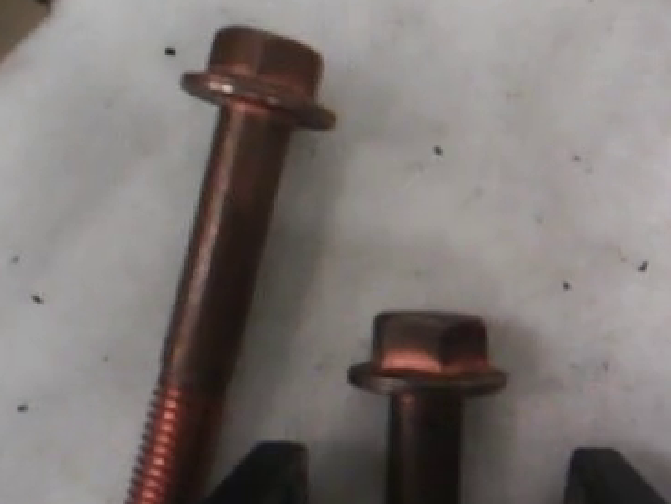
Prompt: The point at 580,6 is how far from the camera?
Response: Approximately 12.7 cm.

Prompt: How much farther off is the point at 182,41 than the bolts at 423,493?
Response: Approximately 2.0 cm.

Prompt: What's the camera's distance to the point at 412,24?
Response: Approximately 12.9 cm.

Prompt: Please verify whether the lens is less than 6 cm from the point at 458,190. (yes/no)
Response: No.

